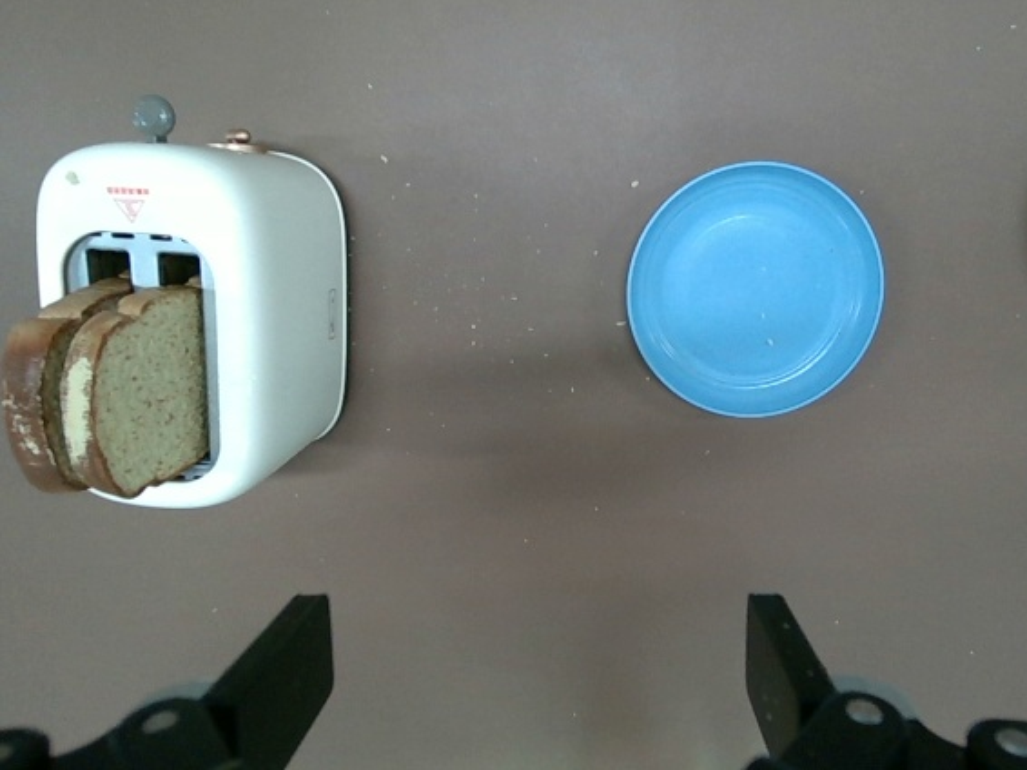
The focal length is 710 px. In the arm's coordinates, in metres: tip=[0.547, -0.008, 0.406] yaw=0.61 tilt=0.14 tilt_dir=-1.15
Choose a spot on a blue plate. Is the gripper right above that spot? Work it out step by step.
Blue plate: pixel (755, 271)
Where the gripper would land: (587, 303)
Gap right in the picture ≈ 0.134 m
Gap up in the picture ≈ 0.025 m
Picture right, in the arm's axes = (cos(yaw), sin(yaw)) = (cos(0.61), sin(0.61)) = (0.820, 0.573)
Picture up, in the arm's axes = (-sin(yaw), cos(yaw)) = (-0.573, 0.820)
Move = gap right · picture right + gap up · picture up = 0.134 · (0.820, 0.573) + 0.025 · (-0.573, 0.820) = (0.096, 0.097) m
Goal = tip + move = (0.547, -0.008) + (0.096, 0.097) = (0.643, 0.089) m
Distance to move = √(0.096² + 0.097²) = 0.136 m
Lined up (within 0.02 m)? 0.136 ≥ 0.02, so no
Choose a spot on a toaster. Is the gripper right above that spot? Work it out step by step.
Toaster: pixel (240, 215)
Where the gripper would land: (587, 303)
Gap right in the picture ≈ -0.196 m
Gap up in the picture ≈ 0.082 m
Picture right, in the arm's axes = (cos(yaw), sin(yaw)) = (cos(0.61), sin(0.61)) = (0.820, 0.573)
Picture up, in the arm's axes = (-sin(yaw), cos(yaw)) = (-0.573, 0.820)
Move = gap right · picture right + gap up · picture up = -0.196 · (0.820, 0.573) + 0.082 · (-0.573, 0.820) = (-0.208, -0.045) m
Goal = tip + move = (0.547, -0.008) + (-0.208, -0.045) = (0.339, -0.053) m
Distance to move = √((-0.208)² + (-0.045)²) = 0.213 m
Lined up (within 0.02 m)? 0.213 ≥ 0.02, so no
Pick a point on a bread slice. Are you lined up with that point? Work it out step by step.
Bread slice: pixel (39, 342)
Where the gripper would land: (587, 303)
Gap right in the picture ≈ -0.269 m
Gap up in the picture ≈ 0.024 m (as if seen from straight overhead; perspective puts the point's pixel below the landing spot)
Picture right, in the arm's axes = (cos(yaw), sin(yaw)) = (cos(0.61), sin(0.61)) = (0.820, 0.573)
Picture up, in the arm's axes = (-sin(yaw), cos(yaw)) = (-0.573, 0.820)
Move = gap right · picture right + gap up · picture up = -0.269 · (0.820, 0.573) + 0.024 · (-0.573, 0.820) = (-0.234, -0.134) m
Goal = tip + move = (0.547, -0.008) + (-0.234, -0.134) = (0.313, -0.142) m
Distance to move = √((-0.234)² + (-0.134)²) = 0.270 m
Lined up (within 0.02 m)? 0.270 ≥ 0.02, so no
